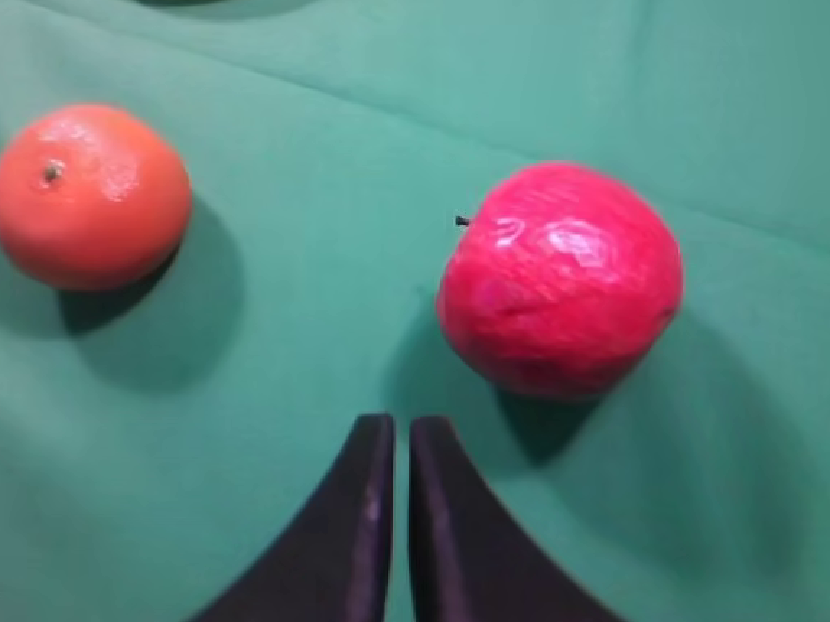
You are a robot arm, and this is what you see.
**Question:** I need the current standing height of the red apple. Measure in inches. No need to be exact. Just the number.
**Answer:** 3

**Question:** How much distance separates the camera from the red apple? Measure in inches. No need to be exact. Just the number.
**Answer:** 8

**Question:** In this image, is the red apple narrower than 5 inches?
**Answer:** yes

